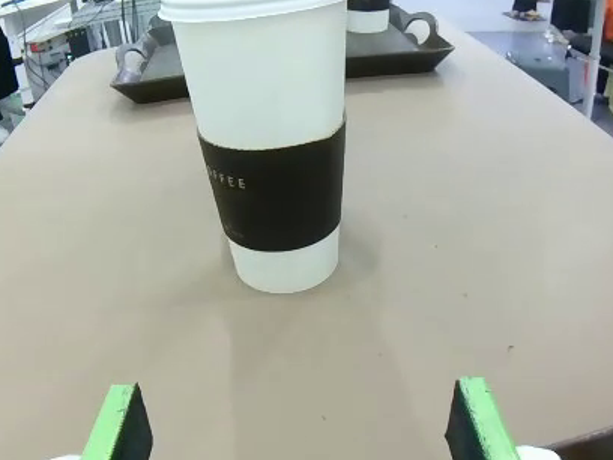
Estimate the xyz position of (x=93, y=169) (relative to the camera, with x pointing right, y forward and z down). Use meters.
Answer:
(-0.185, 0.449, -0.053)

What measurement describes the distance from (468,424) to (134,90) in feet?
1.724

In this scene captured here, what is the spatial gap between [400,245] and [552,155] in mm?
182

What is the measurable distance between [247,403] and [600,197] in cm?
28.7

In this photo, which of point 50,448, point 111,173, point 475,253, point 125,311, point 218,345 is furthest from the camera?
point 111,173

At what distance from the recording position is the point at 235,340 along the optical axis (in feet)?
0.884

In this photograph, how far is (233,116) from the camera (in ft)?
0.766

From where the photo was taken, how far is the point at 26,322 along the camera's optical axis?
0.287 meters

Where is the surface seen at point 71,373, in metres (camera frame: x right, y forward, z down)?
(-0.120, 0.254, 0.073)

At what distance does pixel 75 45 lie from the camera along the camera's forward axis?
236.4cm

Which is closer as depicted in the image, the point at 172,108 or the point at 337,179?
the point at 337,179

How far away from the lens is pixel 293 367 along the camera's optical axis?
25.2cm

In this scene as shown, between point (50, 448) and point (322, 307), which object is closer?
point (50, 448)

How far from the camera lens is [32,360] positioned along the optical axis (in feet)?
0.860

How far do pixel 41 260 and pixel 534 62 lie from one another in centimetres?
236.2

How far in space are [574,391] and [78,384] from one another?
9.37 inches

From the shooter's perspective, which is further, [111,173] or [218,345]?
[111,173]

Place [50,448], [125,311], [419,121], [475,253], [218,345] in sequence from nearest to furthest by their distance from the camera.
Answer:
[50,448] < [218,345] < [125,311] < [475,253] < [419,121]

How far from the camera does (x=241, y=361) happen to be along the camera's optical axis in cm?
25.6

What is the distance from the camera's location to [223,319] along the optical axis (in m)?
0.282

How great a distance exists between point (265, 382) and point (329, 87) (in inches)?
5.40

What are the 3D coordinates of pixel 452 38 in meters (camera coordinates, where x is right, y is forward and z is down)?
(0.205, 0.716, -0.269)

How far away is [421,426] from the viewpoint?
21.8cm
